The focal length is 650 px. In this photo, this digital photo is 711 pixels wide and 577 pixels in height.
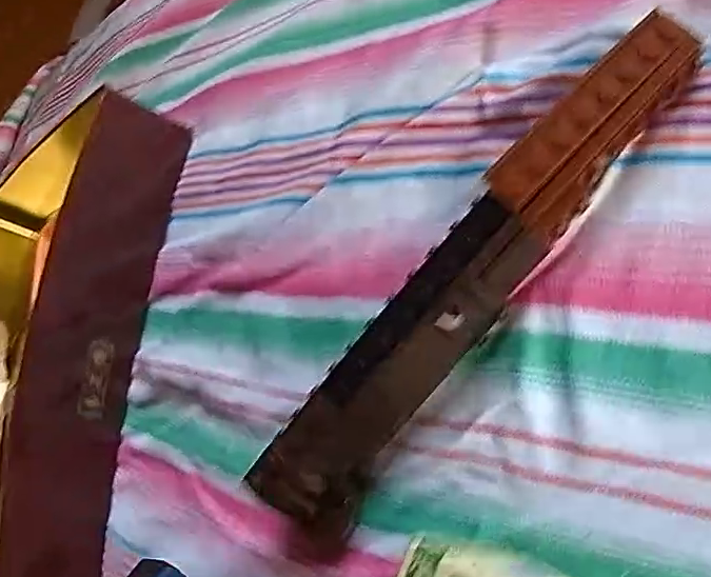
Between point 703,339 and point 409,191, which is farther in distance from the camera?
point 409,191

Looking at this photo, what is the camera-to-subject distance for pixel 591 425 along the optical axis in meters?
0.128

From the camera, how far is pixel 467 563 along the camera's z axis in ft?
0.376

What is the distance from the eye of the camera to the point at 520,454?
13.7cm

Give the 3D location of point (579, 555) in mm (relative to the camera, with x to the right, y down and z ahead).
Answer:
(45, 54, 119)

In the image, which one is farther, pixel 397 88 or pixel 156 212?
pixel 156 212

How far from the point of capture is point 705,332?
0.385 feet

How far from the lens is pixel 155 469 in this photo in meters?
0.239

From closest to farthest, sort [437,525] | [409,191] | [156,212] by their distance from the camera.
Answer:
[437,525]
[409,191]
[156,212]

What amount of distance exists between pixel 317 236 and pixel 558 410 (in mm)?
106

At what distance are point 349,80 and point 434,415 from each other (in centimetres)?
13.5

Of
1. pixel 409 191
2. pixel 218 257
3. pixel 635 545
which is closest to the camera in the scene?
pixel 635 545

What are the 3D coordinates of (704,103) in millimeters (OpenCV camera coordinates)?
(80, -46, 133)

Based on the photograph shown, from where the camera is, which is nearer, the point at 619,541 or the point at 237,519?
the point at 619,541

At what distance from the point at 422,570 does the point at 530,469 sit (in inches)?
1.31

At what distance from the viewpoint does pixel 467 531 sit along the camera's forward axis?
0.139 meters

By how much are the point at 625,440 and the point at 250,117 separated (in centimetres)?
21.3

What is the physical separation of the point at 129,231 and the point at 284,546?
0.165 metres

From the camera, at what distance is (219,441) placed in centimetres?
21.5

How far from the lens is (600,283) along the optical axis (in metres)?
0.138

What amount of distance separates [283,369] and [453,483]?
76 mm

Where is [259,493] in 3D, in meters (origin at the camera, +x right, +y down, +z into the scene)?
(-0.025, 0.050, 0.156)

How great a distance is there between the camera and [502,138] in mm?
172
